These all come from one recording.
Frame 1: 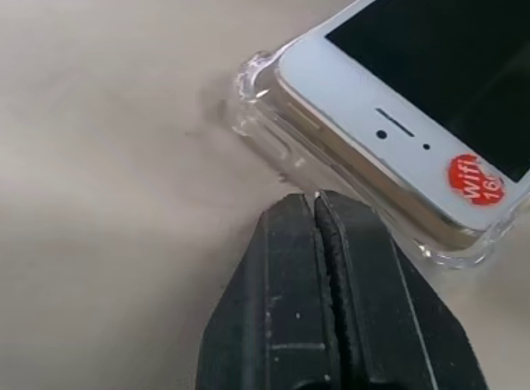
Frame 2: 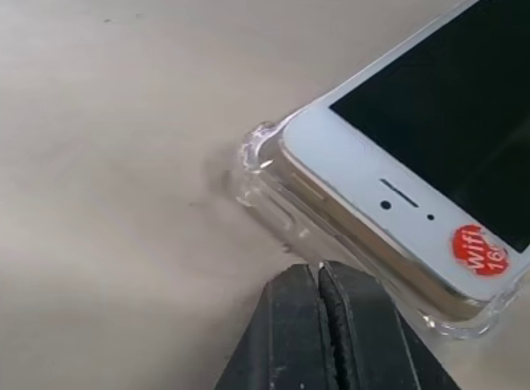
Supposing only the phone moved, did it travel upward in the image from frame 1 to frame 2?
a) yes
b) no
b
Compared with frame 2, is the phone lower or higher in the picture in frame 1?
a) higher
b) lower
a
